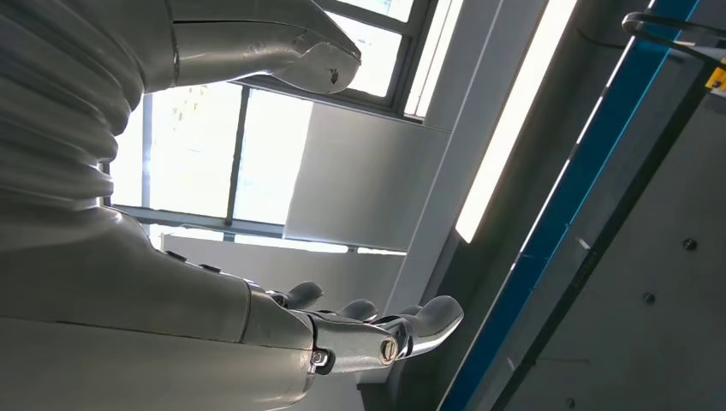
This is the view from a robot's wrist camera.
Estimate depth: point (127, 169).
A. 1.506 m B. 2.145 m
B
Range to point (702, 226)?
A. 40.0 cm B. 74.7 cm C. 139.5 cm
C
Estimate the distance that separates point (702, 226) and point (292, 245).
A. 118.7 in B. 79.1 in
B
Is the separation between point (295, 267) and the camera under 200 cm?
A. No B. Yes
A
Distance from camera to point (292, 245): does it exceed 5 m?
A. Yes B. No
B
